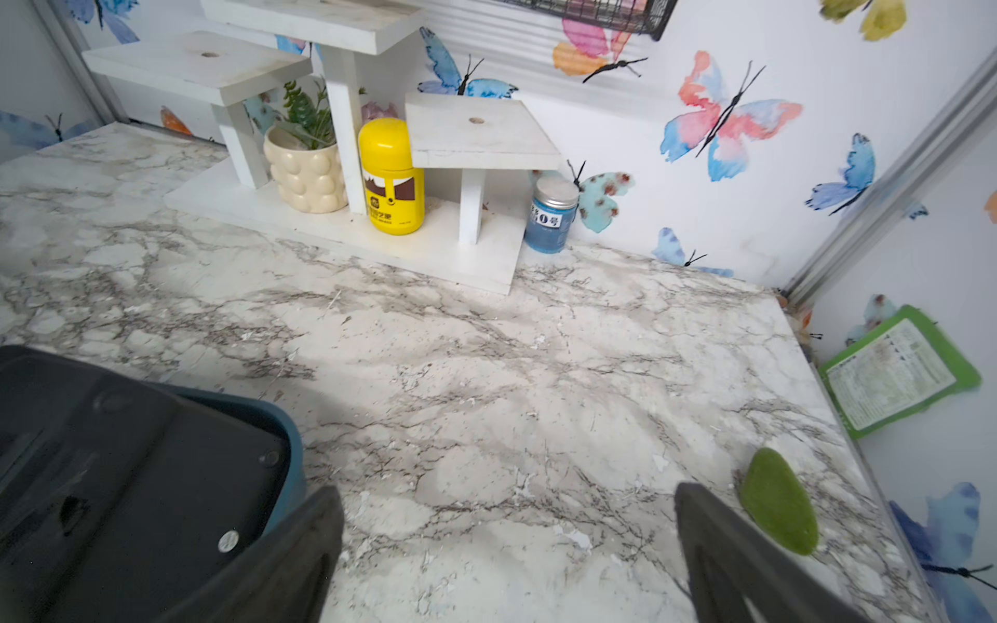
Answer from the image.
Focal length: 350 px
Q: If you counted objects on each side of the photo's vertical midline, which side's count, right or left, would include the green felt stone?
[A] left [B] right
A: [B]
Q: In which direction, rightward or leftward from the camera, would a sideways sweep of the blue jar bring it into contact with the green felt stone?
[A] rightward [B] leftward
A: [A]
